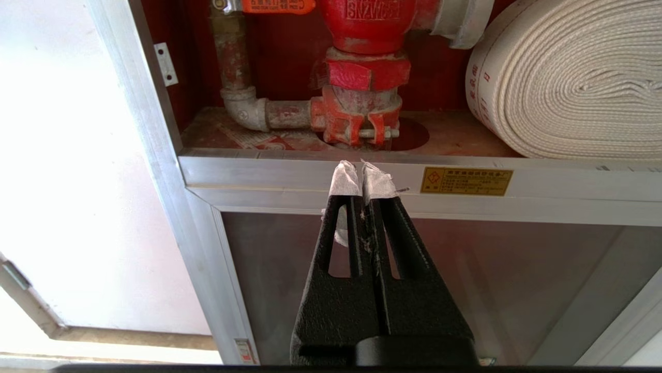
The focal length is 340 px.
- How long is the orange label plate at (466, 180), in inches? Just the number.
= 4
- Depth to the valve at (365, 68), please. I need it in inches. Just the number.
= 14
- need distance the orange label plate at (466, 180) to the dark panel at (492, 290)
I need it in inches. Just the number.
= 8
